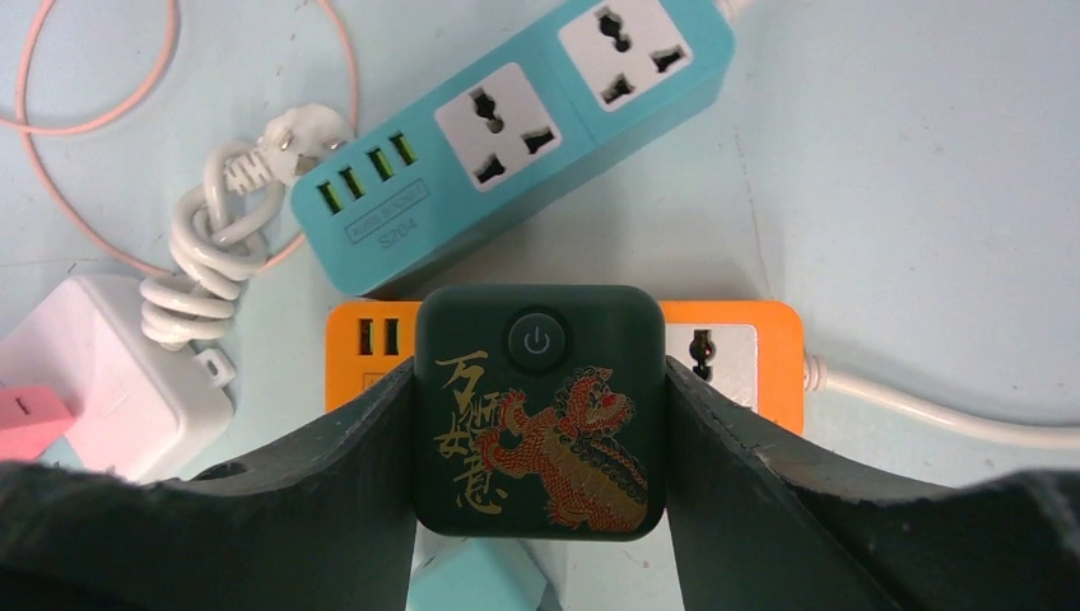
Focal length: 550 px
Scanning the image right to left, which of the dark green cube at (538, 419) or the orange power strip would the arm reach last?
the orange power strip

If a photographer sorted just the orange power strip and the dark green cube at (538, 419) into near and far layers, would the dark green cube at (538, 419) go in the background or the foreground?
the foreground

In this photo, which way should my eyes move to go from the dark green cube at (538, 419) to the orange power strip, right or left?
left

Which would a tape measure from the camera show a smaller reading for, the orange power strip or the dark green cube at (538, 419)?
the dark green cube

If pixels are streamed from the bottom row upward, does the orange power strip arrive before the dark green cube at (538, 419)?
no

